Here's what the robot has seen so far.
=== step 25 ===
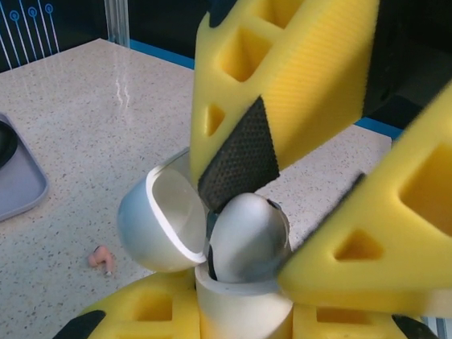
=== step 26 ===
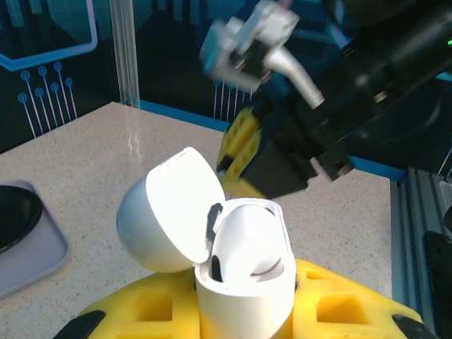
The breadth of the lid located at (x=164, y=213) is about 0.020 m.
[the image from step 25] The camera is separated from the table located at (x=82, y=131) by 0.474 m.
